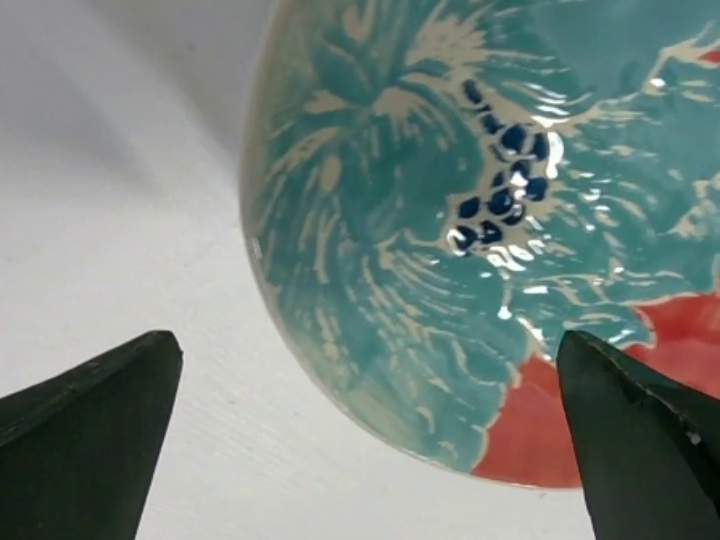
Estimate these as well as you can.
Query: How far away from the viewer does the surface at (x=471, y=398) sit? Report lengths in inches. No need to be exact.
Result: 7
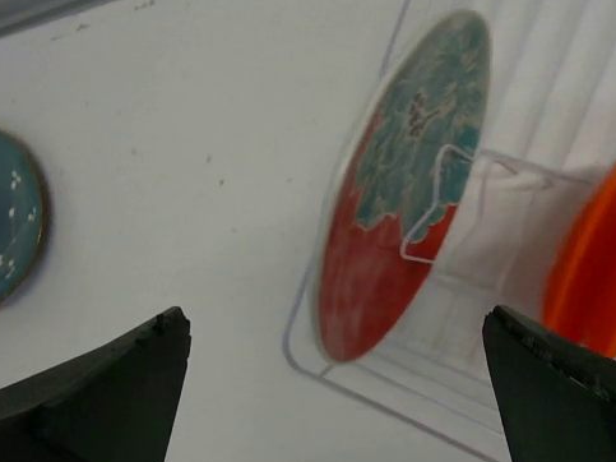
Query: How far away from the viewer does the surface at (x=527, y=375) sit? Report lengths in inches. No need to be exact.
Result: 4
